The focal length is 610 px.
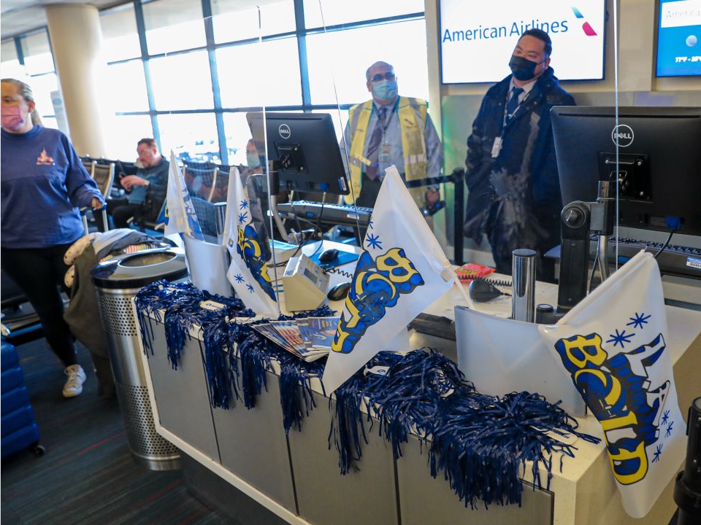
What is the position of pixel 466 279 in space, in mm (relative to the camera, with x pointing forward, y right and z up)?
(1980, 380, -56)

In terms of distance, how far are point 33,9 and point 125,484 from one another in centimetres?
850

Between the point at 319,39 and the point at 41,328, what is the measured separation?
2851 millimetres

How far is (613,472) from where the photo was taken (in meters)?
1.20

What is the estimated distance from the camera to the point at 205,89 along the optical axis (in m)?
2.38

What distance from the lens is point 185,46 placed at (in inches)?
100

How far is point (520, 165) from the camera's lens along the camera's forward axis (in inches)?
73.2

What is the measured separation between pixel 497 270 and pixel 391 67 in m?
0.82

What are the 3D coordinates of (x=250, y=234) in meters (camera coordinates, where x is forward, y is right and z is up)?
(1.92, -0.31, 0.09)

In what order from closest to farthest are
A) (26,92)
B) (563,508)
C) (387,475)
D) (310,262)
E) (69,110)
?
(563,508) < (387,475) < (310,262) < (26,92) < (69,110)

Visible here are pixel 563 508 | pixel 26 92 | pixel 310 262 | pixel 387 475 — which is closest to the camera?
pixel 563 508

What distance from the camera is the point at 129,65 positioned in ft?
29.7

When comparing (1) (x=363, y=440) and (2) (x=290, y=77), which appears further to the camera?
(2) (x=290, y=77)

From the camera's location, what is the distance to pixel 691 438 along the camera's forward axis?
2.59 ft

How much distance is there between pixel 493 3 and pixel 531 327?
1053 millimetres

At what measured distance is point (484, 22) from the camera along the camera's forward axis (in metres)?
1.83

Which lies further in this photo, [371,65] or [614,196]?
[371,65]

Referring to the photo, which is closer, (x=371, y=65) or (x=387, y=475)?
(x=387, y=475)

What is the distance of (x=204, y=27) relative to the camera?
2.37 m

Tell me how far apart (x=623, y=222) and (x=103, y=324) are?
6.87 feet

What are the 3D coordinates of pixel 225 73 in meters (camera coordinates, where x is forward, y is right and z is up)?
(2.23, -0.45, 0.68)

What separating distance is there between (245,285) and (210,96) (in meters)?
0.86

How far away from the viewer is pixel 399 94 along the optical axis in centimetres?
222
